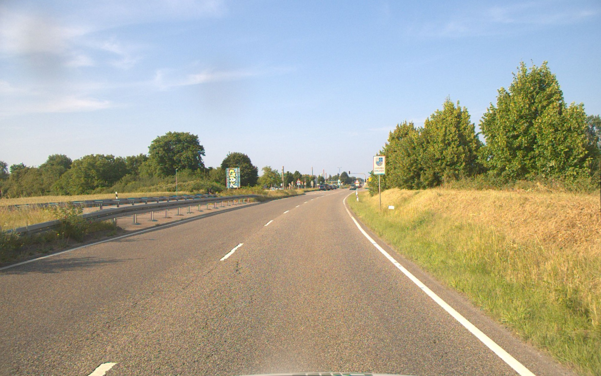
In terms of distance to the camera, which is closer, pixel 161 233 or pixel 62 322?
pixel 62 322

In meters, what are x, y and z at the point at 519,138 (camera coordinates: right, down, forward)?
(7.80, -1.62, 18.41)

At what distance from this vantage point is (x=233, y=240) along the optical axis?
45.3 feet

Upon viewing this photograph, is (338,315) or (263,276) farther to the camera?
(263,276)

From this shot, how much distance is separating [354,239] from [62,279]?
8.47m

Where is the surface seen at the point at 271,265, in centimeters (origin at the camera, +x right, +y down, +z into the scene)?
(-65, 147, 970)

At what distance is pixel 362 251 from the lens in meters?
12.0

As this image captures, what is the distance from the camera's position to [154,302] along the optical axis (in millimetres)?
6606

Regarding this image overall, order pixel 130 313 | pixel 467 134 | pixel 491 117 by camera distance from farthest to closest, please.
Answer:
1. pixel 467 134
2. pixel 491 117
3. pixel 130 313

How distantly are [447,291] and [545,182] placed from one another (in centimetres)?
975

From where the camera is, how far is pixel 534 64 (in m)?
19.1

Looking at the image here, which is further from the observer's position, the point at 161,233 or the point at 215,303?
the point at 161,233

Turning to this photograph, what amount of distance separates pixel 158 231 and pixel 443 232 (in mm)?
8945

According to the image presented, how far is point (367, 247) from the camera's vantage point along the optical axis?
1276 cm

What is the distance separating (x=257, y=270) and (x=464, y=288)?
3.69 meters

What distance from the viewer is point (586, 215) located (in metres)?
8.61

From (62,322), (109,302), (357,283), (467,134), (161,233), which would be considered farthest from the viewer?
(467,134)

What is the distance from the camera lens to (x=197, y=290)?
7.29 metres

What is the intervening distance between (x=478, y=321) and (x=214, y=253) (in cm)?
663

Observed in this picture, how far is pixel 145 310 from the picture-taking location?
6.15 metres

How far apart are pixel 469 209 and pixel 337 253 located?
4.59 m

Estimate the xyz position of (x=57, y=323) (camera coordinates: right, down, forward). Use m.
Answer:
(-2.73, 1.45, 5.56)

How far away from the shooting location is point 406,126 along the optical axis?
208 ft
